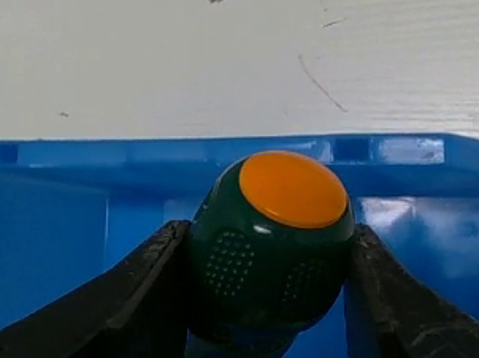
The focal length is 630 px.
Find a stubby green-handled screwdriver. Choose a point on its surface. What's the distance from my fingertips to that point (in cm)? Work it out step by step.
Where the fingertips would meet: at (268, 237), depth ~ 14.9 cm
Stubby green-handled screwdriver: at (273, 225), depth ~ 12.1 cm
Forward = object depth - fingertip depth = 12.1 - 14.9 = -2.8 cm
Right of the fingertips ~ 0.2 cm
Down from the fingertips ~ -0.5 cm
Distance = sqrt(forward**2 + right**2 + down**2) = sqrt((-2.8)**2 + 0.2**2 + (-0.5)**2) = 2.9 cm
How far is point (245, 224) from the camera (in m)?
0.121
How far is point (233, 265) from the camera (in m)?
0.123
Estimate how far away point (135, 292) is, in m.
0.099
